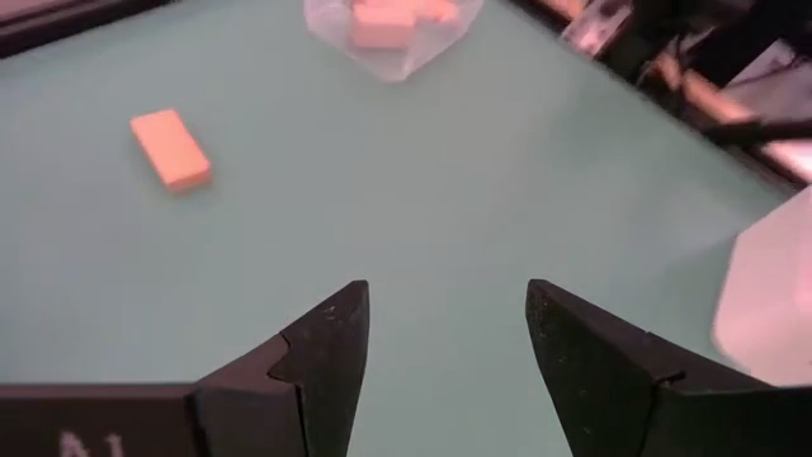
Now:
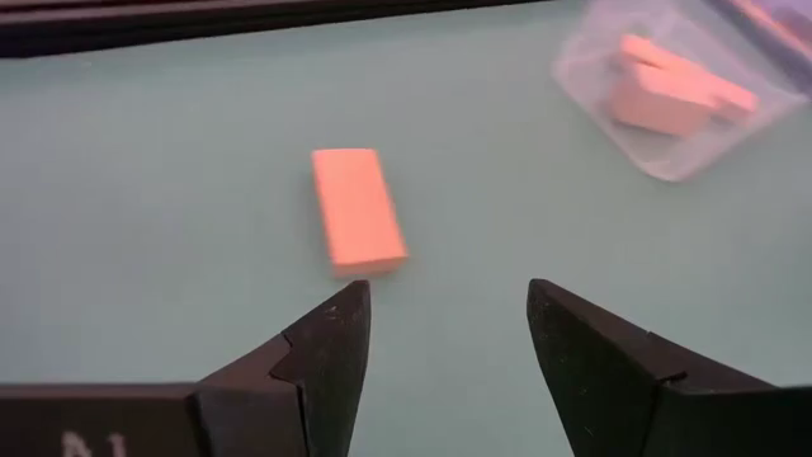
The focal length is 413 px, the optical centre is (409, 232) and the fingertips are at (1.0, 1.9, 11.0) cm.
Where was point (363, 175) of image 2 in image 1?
[171, 128]
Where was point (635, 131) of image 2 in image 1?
[372, 53]
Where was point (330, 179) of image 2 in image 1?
[147, 135]
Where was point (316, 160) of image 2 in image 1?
[134, 125]
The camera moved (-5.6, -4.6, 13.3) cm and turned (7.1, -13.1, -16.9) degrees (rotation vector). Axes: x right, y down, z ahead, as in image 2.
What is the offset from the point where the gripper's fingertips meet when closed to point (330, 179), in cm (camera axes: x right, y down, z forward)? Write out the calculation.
Match in image 1: (147, 135)
Lens distortion: small, but the shift is too small to rely on once the turn is undone
Depth by eye: about 19.3 cm
Right of the camera = (x - centre x) * depth / focal length = (330 - 409) * 19.3 / 413 = -3.7 cm
Down from the camera = (y - centre y) * depth / focal length = (179 - 232) * 19.3 / 413 = -2.5 cm
From the fingertips = (right, down, depth) - fingertips = (-3.7, -2.5, 19.3) - (1.0, 1.9, 11.0) = (-4.7, -4.4, 8.3) cm
Would closing now pinch that exact spot? no
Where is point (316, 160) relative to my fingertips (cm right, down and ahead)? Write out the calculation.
Match in image 1: (134, 125)
Lens distortion: small, but the shift is too small to rely on once the turn is undone
Depth by eye: about 19.7 cm
Right of the camera = (x - centre x) * depth / focal length = (316 - 409) * 19.7 / 413 = -4.4 cm
Down from the camera = (y - centre y) * depth / focal length = (160 - 232) * 19.7 / 413 = -3.4 cm
From the fingertips = (right, down, depth) - fingertips = (-4.4, -3.4, 19.7) - (1.0, 1.9, 11.0) = (-5.4, -5.3, 8.7) cm
Would closing now pinch that exact spot? no
